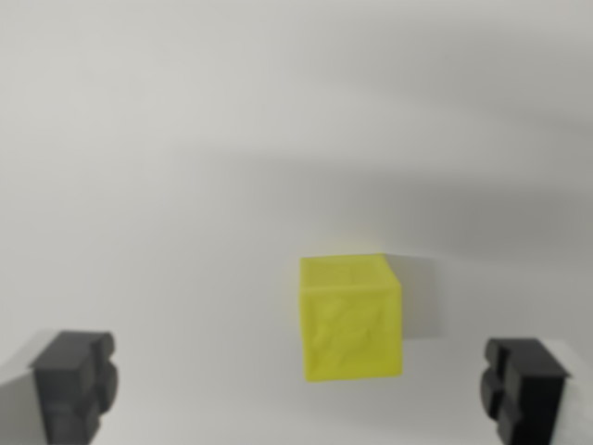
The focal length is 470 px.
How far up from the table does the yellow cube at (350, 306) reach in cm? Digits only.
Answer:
5
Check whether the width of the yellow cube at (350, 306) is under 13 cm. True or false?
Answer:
true
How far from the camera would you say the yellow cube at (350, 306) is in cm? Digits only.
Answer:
25
